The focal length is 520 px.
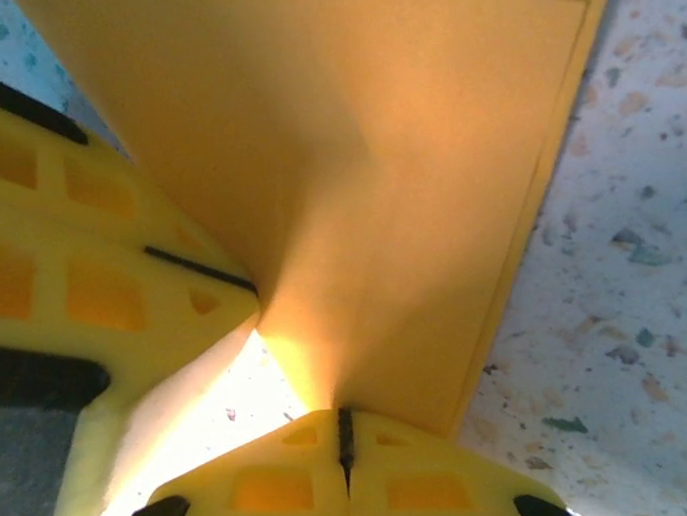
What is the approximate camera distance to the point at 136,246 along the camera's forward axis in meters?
0.069

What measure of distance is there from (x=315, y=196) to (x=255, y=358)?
3.8cm

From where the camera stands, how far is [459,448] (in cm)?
7.6

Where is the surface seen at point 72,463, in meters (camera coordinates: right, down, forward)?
(-0.028, 0.021, 0.053)

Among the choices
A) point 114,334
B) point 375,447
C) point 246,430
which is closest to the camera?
point 114,334

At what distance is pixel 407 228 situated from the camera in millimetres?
70

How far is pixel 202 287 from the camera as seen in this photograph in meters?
0.074

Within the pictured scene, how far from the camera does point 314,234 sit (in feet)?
0.253

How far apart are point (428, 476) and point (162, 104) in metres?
0.066

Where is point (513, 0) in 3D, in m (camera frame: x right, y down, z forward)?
(0.018, -0.027, 0.054)

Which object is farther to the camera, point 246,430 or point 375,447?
point 246,430

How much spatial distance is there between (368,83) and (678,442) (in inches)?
2.42

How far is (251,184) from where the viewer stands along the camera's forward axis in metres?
0.078

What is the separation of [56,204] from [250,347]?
0.045m

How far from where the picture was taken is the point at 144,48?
0.248 feet

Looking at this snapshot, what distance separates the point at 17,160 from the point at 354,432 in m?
0.061

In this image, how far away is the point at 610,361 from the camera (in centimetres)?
6.8

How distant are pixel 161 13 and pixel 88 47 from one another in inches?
0.67

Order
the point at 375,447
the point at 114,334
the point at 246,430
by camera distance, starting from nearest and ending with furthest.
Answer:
the point at 114,334 < the point at 375,447 < the point at 246,430

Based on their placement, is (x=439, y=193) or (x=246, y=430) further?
(x=246, y=430)

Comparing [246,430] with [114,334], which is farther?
[246,430]

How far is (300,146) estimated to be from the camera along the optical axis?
71 mm

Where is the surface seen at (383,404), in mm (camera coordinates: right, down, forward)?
(7, 24, 87)
